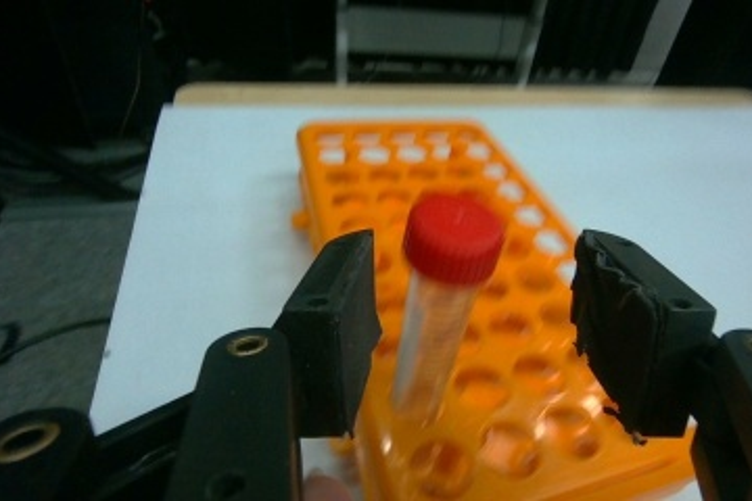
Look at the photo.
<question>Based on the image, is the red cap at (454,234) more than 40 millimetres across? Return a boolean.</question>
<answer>False</answer>
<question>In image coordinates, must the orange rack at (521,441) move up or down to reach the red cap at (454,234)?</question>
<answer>Up.</answer>
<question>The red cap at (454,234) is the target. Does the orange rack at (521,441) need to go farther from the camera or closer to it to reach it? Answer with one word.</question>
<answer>Closer.</answer>
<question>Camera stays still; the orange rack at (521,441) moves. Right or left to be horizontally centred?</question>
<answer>Left.</answer>
